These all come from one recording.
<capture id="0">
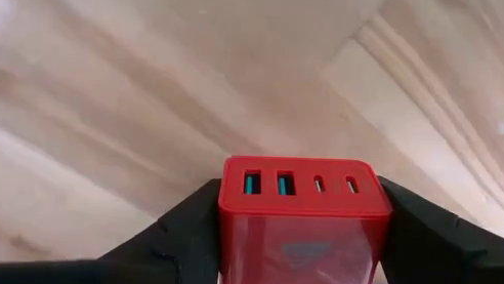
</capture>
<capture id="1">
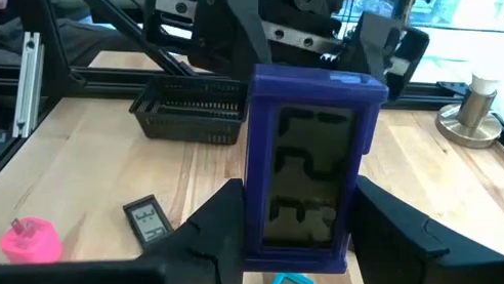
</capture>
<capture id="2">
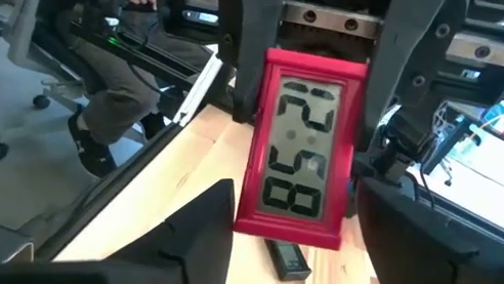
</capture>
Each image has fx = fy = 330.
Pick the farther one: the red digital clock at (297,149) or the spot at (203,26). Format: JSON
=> {"estimate": "spot at (203,26)"}
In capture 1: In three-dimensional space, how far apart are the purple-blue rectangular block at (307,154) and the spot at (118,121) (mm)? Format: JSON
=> {"estimate_mm": 487}
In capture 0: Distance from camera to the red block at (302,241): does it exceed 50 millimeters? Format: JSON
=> {"estimate": true}
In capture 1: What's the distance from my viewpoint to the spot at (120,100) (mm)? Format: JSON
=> {"estimate_mm": 562}
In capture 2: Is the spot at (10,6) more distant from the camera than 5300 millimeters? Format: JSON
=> {"estimate": false}
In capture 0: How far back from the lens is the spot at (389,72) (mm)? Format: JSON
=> {"estimate_mm": 124}
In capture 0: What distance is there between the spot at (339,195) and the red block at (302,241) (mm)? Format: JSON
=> {"estimate_mm": 15}
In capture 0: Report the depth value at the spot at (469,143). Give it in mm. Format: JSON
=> {"estimate_mm": 142}
